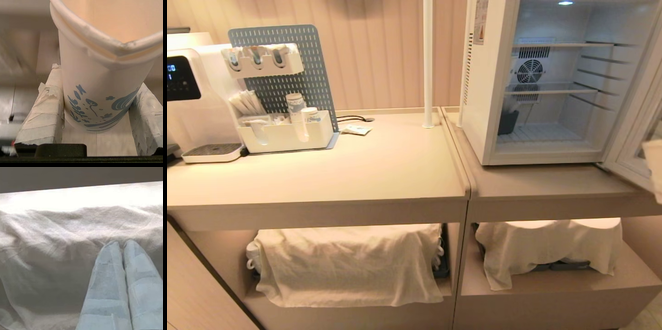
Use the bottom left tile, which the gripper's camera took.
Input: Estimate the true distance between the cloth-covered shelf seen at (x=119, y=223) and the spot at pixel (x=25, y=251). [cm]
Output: 24.5 cm.
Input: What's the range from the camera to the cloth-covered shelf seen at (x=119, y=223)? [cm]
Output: 77.1 cm.
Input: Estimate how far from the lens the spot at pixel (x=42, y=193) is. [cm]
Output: 83.4 cm.
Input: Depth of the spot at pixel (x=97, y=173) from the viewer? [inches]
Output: 19.7 in.
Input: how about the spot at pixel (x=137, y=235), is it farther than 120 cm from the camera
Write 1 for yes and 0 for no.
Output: 0
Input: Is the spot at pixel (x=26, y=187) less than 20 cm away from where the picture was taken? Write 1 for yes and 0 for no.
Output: 0
